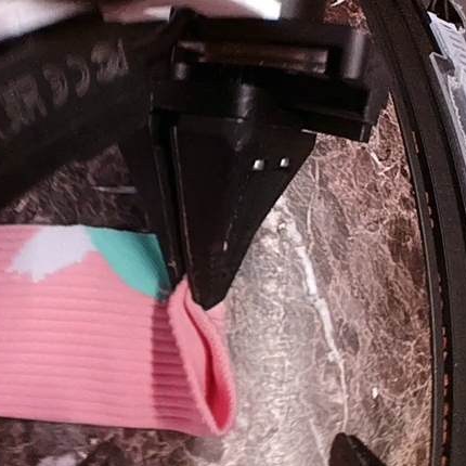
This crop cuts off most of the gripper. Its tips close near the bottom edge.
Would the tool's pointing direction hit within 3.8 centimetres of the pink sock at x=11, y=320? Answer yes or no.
no
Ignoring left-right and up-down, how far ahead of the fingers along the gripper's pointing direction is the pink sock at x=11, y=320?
46 millimetres or so.
